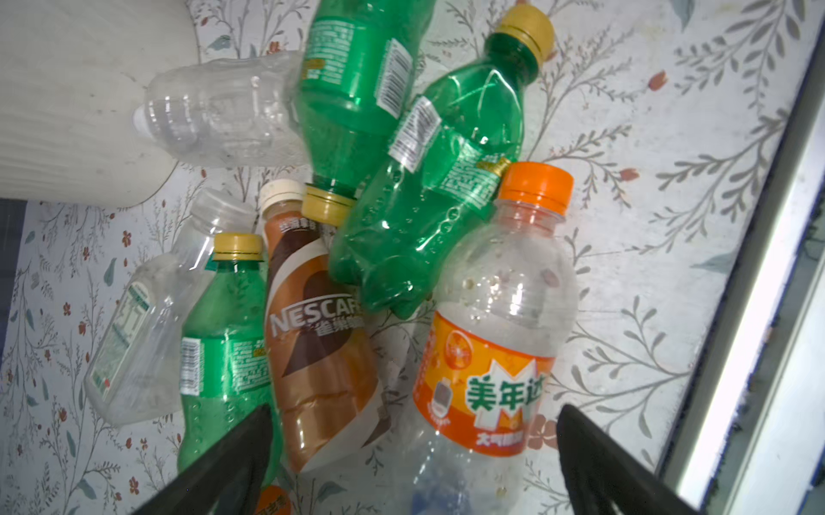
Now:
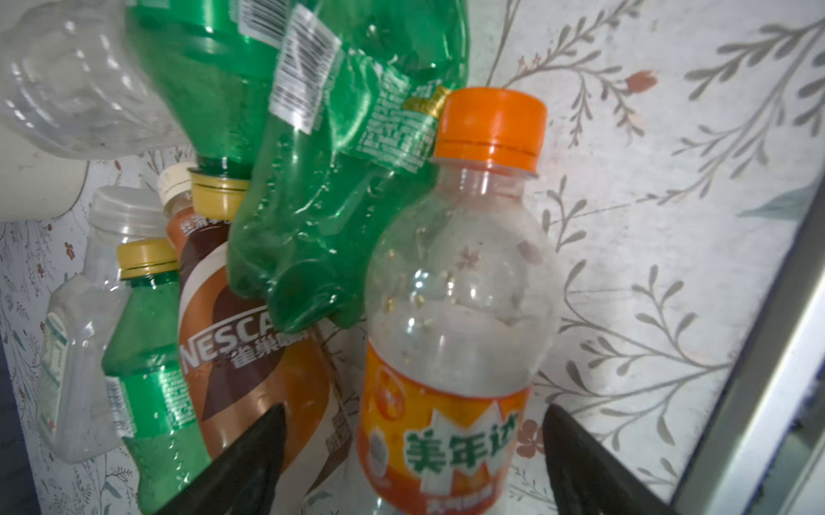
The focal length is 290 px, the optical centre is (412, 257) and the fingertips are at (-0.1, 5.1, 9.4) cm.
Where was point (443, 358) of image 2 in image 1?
[499, 327]
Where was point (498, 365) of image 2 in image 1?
[537, 335]
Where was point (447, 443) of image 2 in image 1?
[499, 386]
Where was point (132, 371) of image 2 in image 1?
[211, 336]
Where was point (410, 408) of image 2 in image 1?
[475, 359]
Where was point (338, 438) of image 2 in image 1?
[385, 411]
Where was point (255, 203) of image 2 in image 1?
[364, 212]
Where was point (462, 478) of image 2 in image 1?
[505, 418]
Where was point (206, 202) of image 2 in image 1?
[315, 208]
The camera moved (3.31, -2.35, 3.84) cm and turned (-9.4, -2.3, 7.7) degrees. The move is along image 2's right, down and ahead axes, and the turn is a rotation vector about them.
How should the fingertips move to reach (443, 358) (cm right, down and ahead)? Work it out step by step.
Match in image 1: (499, 327)
Lens distortion: small
Corrected for the turn = (499, 327) rotated by (9.4, 2.3, -7.7) degrees = (515, 266)
Disparity in y = 266 - 358 = -92 px
Pixels from centre = 266 - 257 = 9 px
Depth = (focal length * move down - pixels from centre * move ahead) / disparity = (290 * (-2.35) - 9 * 3.84) / (-92) = (-681.5 - 34.56) / (-92) = -716.06 / (-92) = 7.8 cm
Right of the camera ~ 0.8 cm
Down from the camera ~ 2.5 cm
From the fingertips = (right, down, depth) - fingertips = (0.8, 2.5, 7.8) - (-0.1, 5.1, 9.4) = (0.9, -2.6, -1.6) cm
Would closing now pinch that exact spot? no
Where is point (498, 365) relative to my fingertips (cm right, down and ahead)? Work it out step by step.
Match in image 1: (537, 335)
Lens distortion: small
Corrected for the turn = (537, 335) rotated by (9.4, 2.3, -7.7) degrees = (554, 269)
Disparity in y = 269 - 365 = -96 px
Pixels from centre = 269 - 257 = 12 px
Depth = (focal length * move down - pixels from centre * move ahead) / disparity = (290 * (-2.35) - 12 * 3.84) / (-96) = (-681.5 - 46.08) / (-96) = -727.58 / (-96) = 7.6 cm
Right of the camera ~ 2.2 cm
Down from the camera ~ 2.6 cm
From the fingertips = (right, down, depth) - fingertips = (2.2, 2.6, 7.6) - (-0.1, 5.1, 9.4) = (2.3, -2.5, -1.8) cm
Would closing now pinch that exact spot? no
